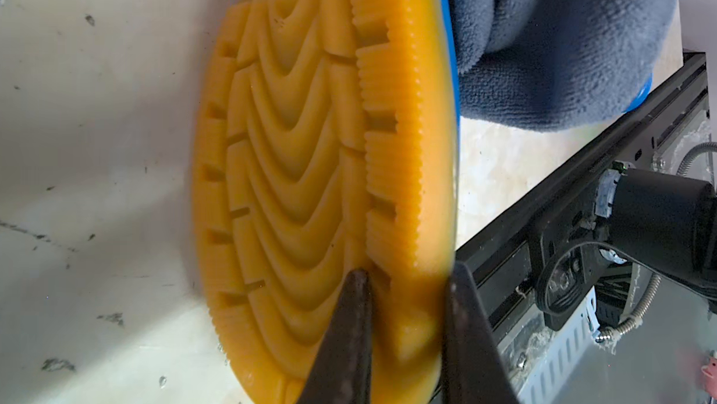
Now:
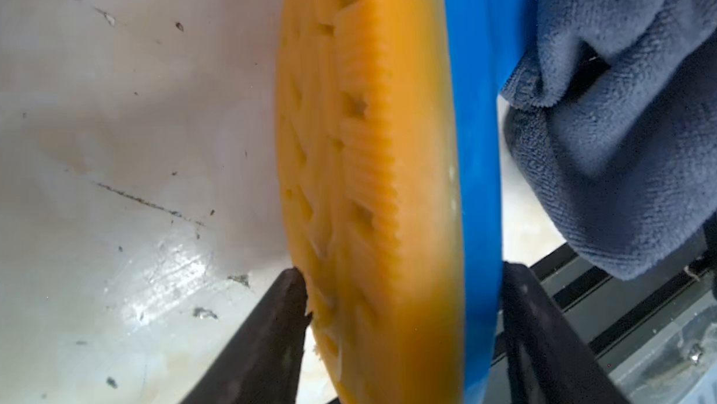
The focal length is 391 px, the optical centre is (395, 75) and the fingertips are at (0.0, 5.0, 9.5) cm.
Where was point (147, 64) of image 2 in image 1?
[39, 56]
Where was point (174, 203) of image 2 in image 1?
[40, 224]
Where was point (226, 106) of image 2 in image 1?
[130, 116]
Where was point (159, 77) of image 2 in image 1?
[52, 72]
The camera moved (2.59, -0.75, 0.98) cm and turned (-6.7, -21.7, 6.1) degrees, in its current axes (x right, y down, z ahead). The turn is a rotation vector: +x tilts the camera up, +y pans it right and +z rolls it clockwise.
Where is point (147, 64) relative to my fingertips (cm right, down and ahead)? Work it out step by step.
Same point in image 1: (39, 56)
Lens distortion: small
Without the rotation = (39, 56) rotated by (6.7, 21.7, -6.1) degrees = (244, 42)
Disparity in x = 244 - 147 = 97 px
Pixels from centre = 244 - 395 = -151 px
Depth = (focal length * move right - pixels from centre * move ahead) / disparity = (391 * 2.59 - (-151) * 0.98) / 97 = (1012.69 - (-147.98)) / 97 = 1160.67 / 97 = 12.0 cm
Right of the camera = (x - centre x) * depth / focal length = (147 - 395) * 12.0 / 391 = -7.6 cm
Down from the camera = (y - centre y) * depth / focal length = (64 - 75) * 12.0 / 391 = -0.3 cm
From the fingertips = (right, down, depth) - fingertips = (-7.6, -0.3, 12.0) - (0.0, 5.0, 9.5) = (-7.6, -5.3, 2.5) cm
If I closed now, would that point be between the fingertips? no
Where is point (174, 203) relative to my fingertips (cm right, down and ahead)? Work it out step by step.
Same point in image 1: (40, 224)
Lens distortion: small
Without the rotation = (40, 224) rotated by (6.7, 21.7, -6.1) degrees = (266, 170)
Disparity in x = 266 - 174 = 92 px
Pixels from centre = 266 - 395 = -129 px
Depth = (focal length * move right - pixels from centre * move ahead) / disparity = (391 * 2.59 - (-129) * 0.98) / 92 = (1012.69 - (-126.42)) / 92 = 1139.11 / 92 = 12.4 cm
Right of the camera ~ -7.0 cm
Down from the camera ~ 3.8 cm
From the fingertips = (right, down, depth) - fingertips = (-7.0, 3.8, 12.4) - (0.0, 5.0, 9.5) = (-7.0, -1.2, 2.9) cm
If I closed now, would that point be between the fingertips? no
